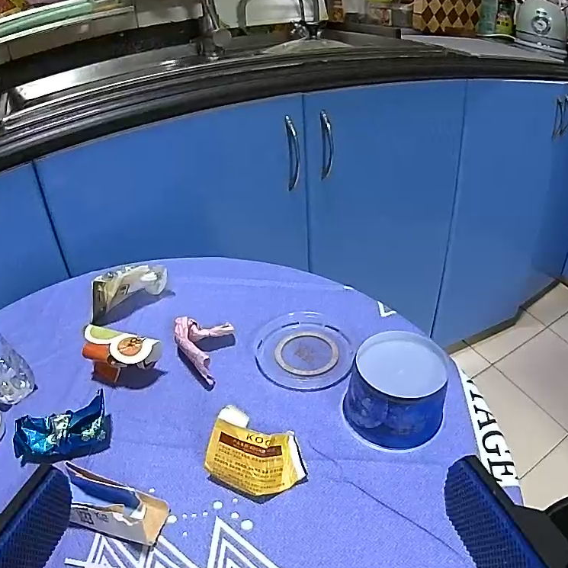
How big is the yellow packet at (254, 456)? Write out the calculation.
Real size ≈ 7.0 cm
Opposite edges: (210, 437), (303, 478)
Apparent size = √((303 - 210)² + (478 - 437)²) = 102 px
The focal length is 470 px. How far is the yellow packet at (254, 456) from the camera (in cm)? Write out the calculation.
Distance = focal length × real size / apparent size = 470 × 7.0 / 102 = 32.3 cm
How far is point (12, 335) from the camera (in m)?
0.458
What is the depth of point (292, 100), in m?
0.592
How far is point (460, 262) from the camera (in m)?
1.001
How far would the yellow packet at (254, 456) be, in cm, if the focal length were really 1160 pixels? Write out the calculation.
Distance = focal length × real size / apparent size = 1160 × 7.0 / 102 = 79.6 cm
